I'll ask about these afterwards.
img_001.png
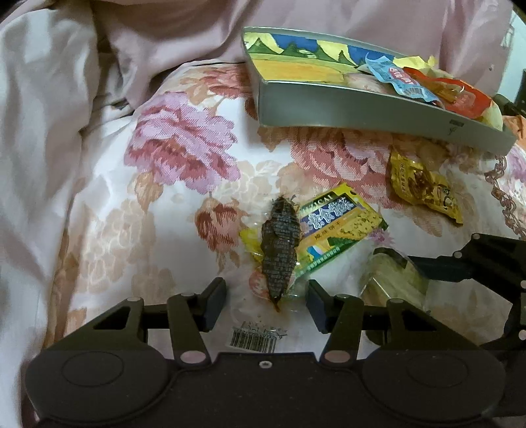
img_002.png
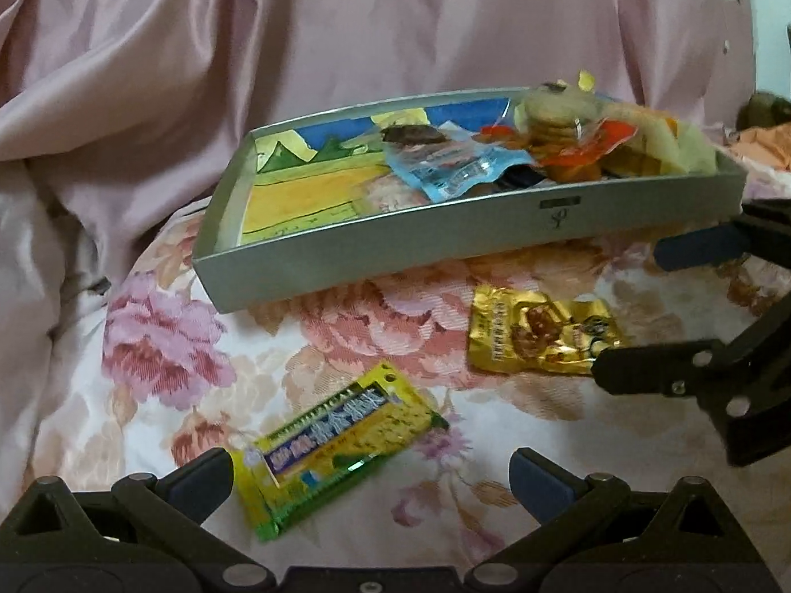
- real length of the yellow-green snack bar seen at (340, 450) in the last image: 10.6 cm
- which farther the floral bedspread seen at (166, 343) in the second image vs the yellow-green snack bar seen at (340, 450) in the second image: The floral bedspread
